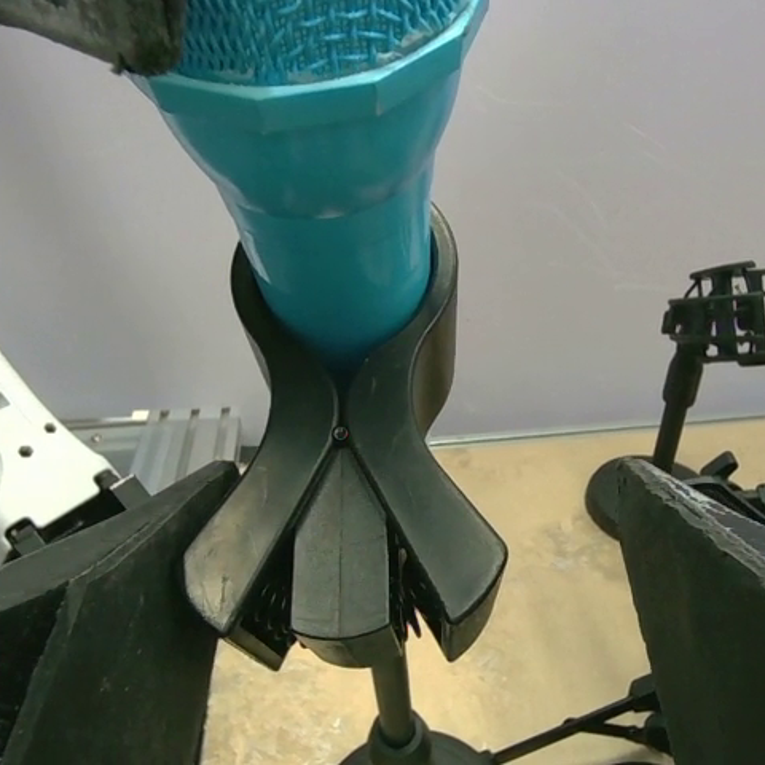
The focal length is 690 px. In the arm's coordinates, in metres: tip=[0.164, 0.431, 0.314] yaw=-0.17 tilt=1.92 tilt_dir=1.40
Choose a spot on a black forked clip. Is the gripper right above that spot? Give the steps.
Black forked clip: at (345, 478)
Where the gripper would land: (426, 514)
Error right in the image ≈ -0.015 m
Error up in the image ≈ -0.021 m, after correcting for the viewing angle (in raw pixels, the point is above the landing spot)
Image right, in the arm's axes = (cos(yaw), sin(yaw)) = (cos(-0.17), sin(-0.17)) = (0.986, -0.169)
Image up, in the arm's axes = (-sin(yaw), cos(yaw)) = (0.169, 0.986)
Move = error right × image right + error up × image up = -0.015 × (0.986, -0.169) + (-0.021) × (0.169, 0.986) = (-0.018, -0.018) m
Target = tip + move = (0.164, 0.431) + (-0.018, -0.018) = (0.146, 0.413) m
Length of the move = √((-0.018)² + (-0.018)²) = 0.025 m
Lined up (within 0.02 m)? 0.025 ≥ 0.02, so no
